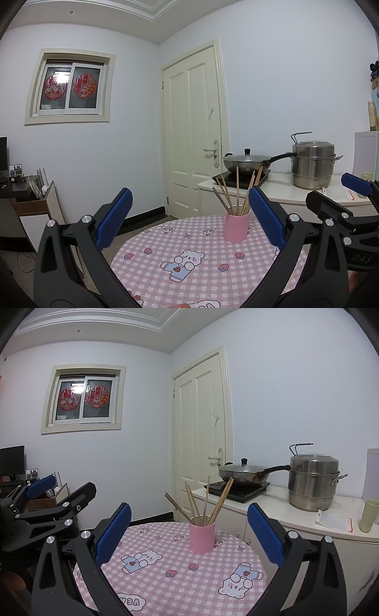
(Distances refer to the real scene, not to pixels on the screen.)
The spot at pixel <99, 360> and the spot at pixel <143, 428> are 1.15 m apart.
The spot at pixel <214, 436> and the spot at pixel <251, 570> are 1.18 m apart.
The spot at pixel <116, 488> and the spot at pixel <250, 407> are 1.64 m apart.
Measured from the camera, the farther of the spot at pixel <251, 570> and the spot at pixel <214, 436> is the spot at pixel <214, 436>.
The spot at pixel <198, 414> sits 1.51 m from the camera.
